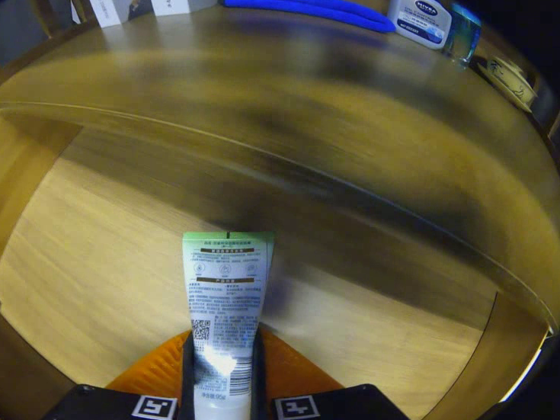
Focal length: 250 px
The actual distance between the open drawer at pixel column 93, row 270 and the spot at pixel column 365, row 360 is close to 8.9 inches.
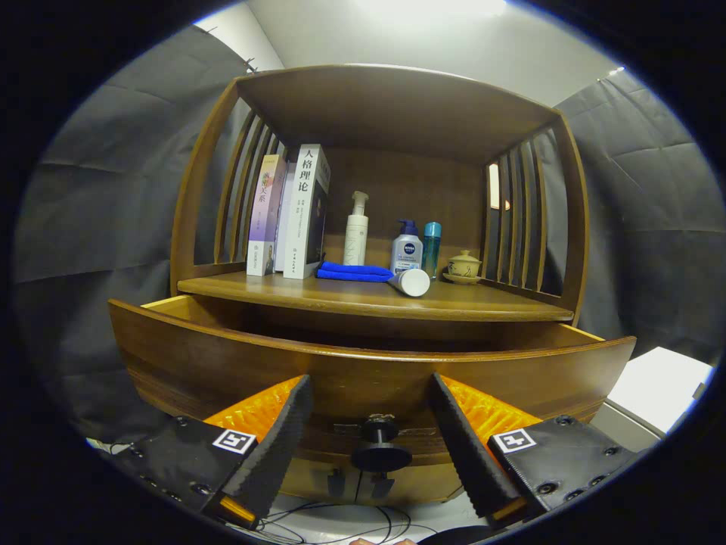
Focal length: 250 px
The actual distance between the drawer at pixel column 370, row 371 and the small pot at pixel column 464, row 265 is close to 16.9 inches.
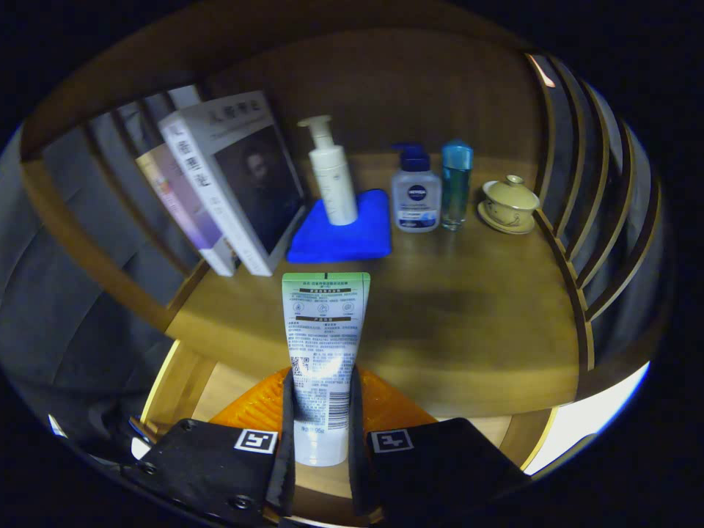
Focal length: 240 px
The actual distance between the white pump bottle at pixel column 331, row 176 and the matching saucer at pixel column 505, row 228 is close to 9.9 inches.
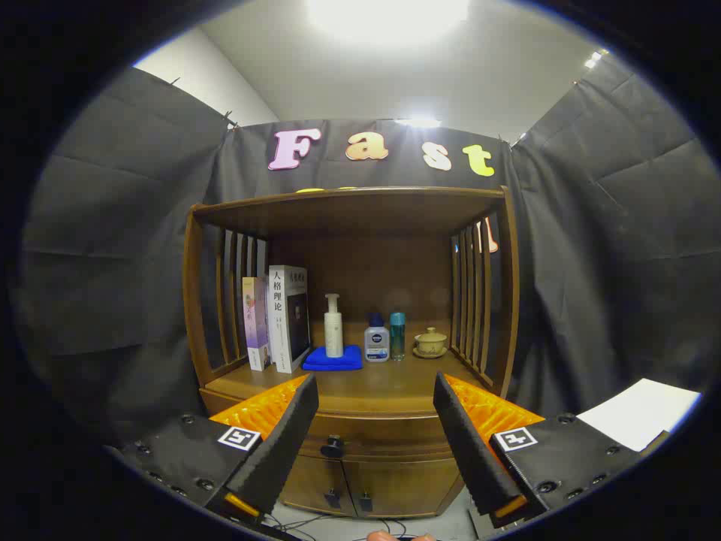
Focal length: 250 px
The actual distance between the drawer at pixel column 376, row 442 and the small bottle at pixel column 376, row 343 is close to 11.2 inches.
